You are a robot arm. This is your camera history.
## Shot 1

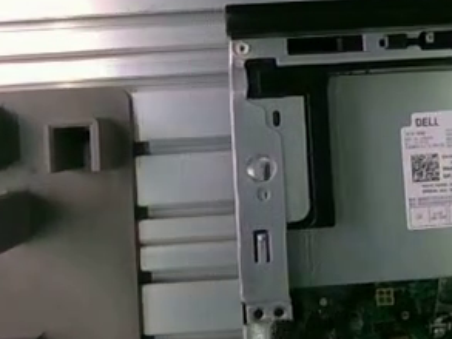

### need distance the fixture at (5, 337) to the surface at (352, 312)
About 210 mm

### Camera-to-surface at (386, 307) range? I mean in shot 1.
About 367 mm

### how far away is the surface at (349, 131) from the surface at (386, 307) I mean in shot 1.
About 181 mm

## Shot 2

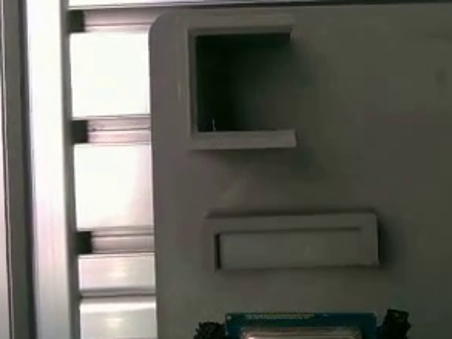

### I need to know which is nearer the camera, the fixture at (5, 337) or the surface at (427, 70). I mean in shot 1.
The surface at (427, 70)

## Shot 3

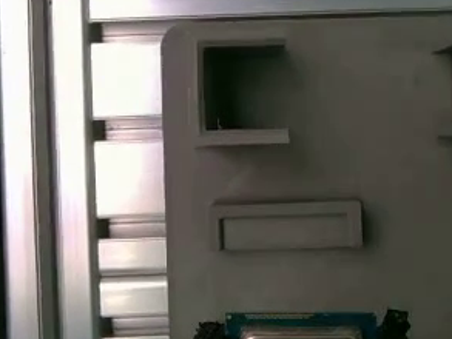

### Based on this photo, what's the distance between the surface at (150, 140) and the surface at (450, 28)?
About 130 mm

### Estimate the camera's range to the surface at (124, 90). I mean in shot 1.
About 378 mm

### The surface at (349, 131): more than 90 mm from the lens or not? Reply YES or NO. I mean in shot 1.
YES

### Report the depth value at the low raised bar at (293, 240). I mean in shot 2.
About 207 mm

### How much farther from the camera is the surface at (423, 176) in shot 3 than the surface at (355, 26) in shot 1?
34 mm

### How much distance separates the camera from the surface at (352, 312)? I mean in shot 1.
About 368 mm

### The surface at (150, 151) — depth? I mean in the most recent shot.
About 252 mm

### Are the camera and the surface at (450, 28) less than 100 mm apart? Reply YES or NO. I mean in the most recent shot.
NO

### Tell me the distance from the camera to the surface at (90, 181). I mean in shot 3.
About 256 mm

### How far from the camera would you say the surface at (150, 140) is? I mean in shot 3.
About 252 mm

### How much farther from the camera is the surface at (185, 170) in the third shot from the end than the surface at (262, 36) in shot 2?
203 mm

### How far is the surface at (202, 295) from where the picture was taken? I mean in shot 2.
About 220 mm

